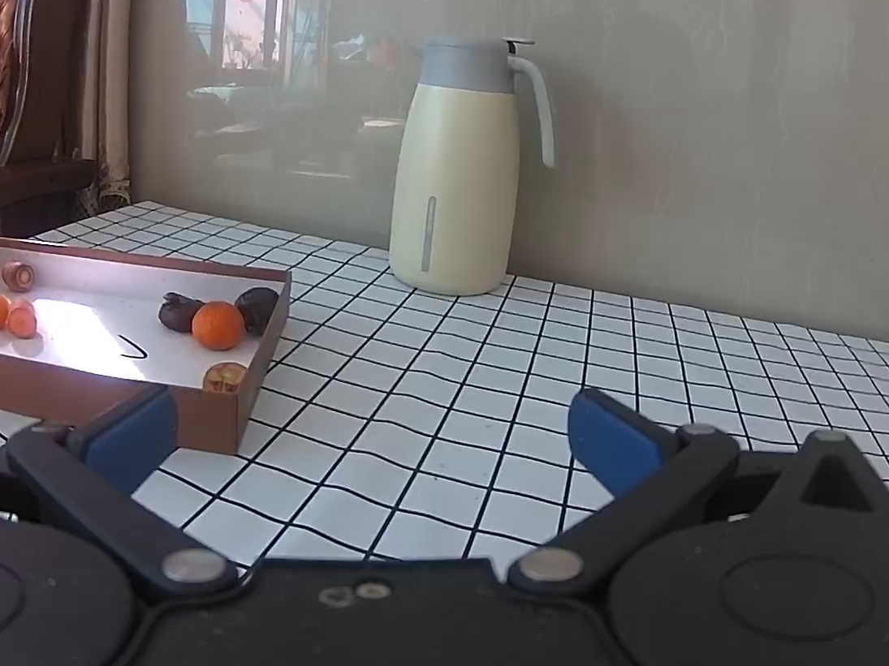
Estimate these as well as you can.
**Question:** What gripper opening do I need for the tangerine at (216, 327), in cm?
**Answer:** 4 centimetres

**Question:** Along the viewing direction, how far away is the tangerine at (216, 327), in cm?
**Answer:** 47 centimetres

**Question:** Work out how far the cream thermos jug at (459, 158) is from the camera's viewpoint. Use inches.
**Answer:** 23 inches

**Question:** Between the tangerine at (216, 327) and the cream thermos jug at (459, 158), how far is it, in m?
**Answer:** 0.29 metres

